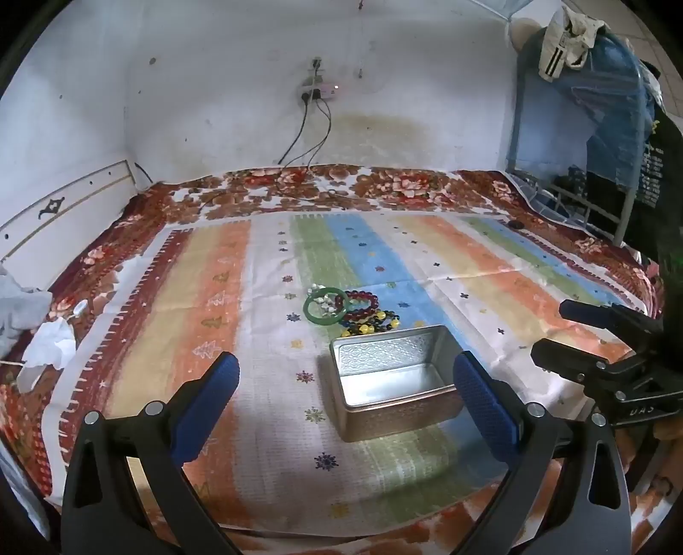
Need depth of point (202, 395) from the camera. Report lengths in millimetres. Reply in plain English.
In camera coordinates, point (202, 395) has a depth of 75 millimetres.
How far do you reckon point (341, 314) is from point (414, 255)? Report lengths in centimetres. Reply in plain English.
In the real scene, point (341, 314) and point (414, 255) are separated by 28.5 centimetres, point to point.
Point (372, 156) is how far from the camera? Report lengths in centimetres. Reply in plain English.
Point (372, 156) has a depth from the camera of 118.5 centimetres.
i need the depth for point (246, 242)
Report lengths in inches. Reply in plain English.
Seen from the camera, point (246, 242) lies at a depth of 24.6 inches.
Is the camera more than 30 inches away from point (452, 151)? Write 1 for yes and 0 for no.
1
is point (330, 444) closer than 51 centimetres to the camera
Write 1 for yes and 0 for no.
1
